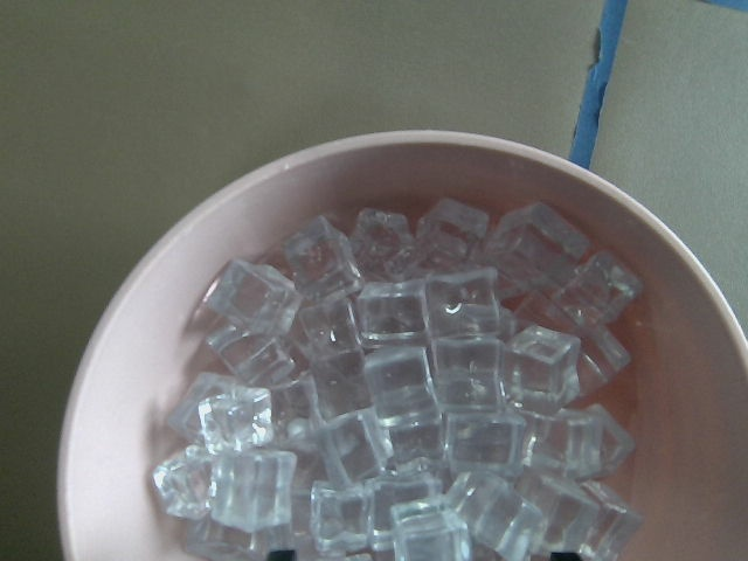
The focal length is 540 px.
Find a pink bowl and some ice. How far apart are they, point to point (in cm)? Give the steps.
Pink bowl: at (681, 394), depth ≈ 17.9 cm
Ice: at (318, 251), depth ≈ 19.7 cm
Offset in the image plane ≈ 13.2 cm
Depth offset = 19.7 - 17.9 = 1.8 cm
Straight-line distance = √(offset in the image plane² + depth offset²) = √(13.2² + 1.8²) = 13.3 cm
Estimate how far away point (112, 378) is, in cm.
16.0
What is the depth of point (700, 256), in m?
0.252
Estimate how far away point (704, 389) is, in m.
0.168
